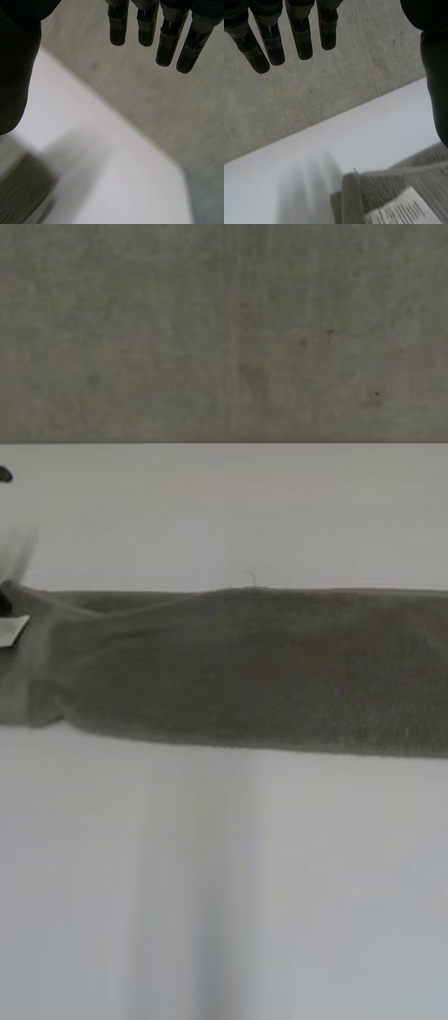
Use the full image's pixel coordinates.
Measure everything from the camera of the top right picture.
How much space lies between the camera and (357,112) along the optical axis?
528mm

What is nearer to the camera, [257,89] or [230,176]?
[230,176]

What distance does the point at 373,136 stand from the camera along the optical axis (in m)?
0.351

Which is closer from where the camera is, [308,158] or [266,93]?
[308,158]

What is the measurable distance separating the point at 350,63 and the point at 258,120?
323mm

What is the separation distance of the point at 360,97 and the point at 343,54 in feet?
0.475

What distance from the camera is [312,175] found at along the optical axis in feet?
0.992

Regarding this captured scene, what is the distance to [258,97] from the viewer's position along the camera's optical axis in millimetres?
518

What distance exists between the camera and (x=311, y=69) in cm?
54.1

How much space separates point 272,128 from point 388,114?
33.5 centimetres

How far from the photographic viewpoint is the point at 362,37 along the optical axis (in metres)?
0.565

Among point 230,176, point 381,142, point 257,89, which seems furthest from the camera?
point 257,89

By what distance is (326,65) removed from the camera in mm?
551

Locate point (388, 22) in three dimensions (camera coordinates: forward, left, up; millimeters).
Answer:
(578, -165, 282)

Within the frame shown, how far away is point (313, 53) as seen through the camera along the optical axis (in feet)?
1.759

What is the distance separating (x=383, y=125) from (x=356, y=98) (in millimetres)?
222

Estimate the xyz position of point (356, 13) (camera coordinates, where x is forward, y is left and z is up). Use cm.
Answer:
(54.8, -6.1, 29.6)
